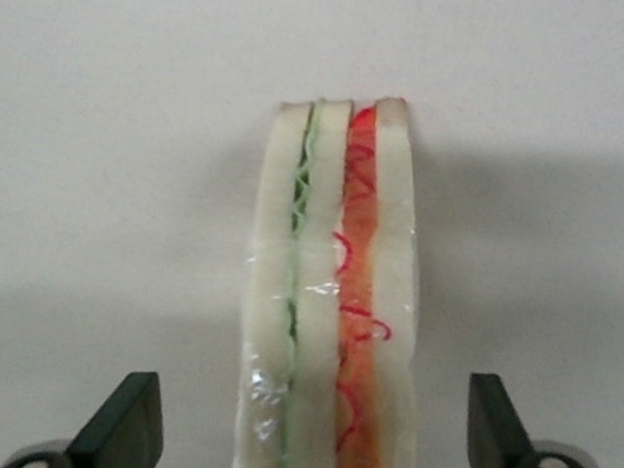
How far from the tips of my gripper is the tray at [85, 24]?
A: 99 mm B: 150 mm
B
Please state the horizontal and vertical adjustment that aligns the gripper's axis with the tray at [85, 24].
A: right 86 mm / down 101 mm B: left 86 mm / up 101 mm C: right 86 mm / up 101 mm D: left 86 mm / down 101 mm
B
